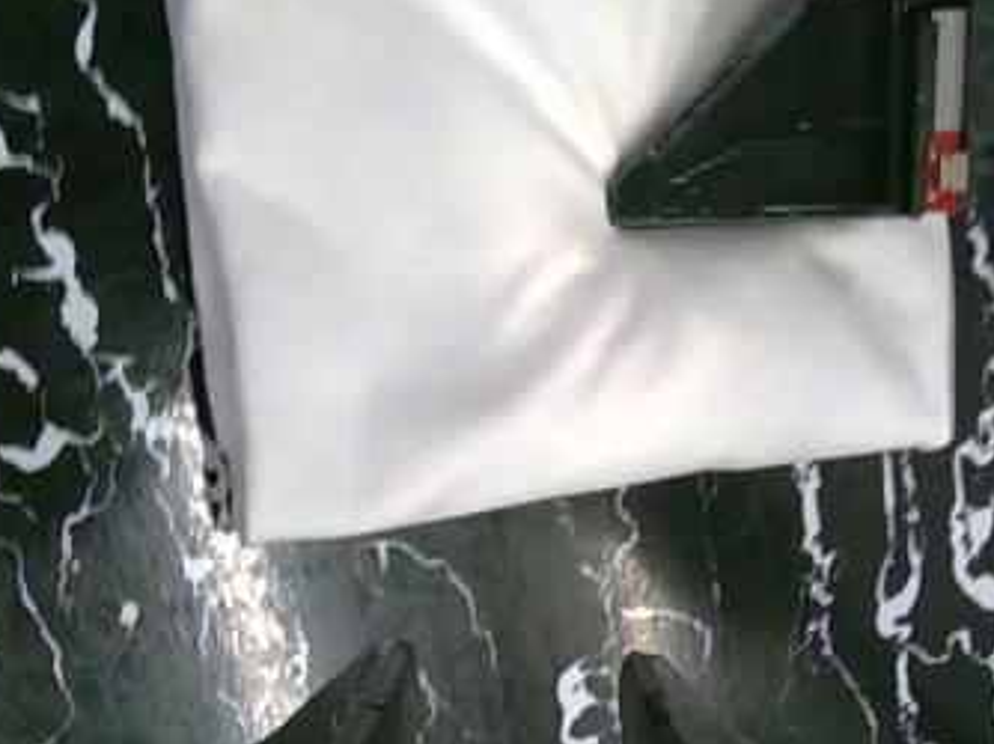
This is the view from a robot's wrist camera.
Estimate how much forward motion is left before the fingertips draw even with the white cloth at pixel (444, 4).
8.8 in

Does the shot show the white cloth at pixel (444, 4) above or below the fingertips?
Above

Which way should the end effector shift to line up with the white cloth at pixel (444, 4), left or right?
Left

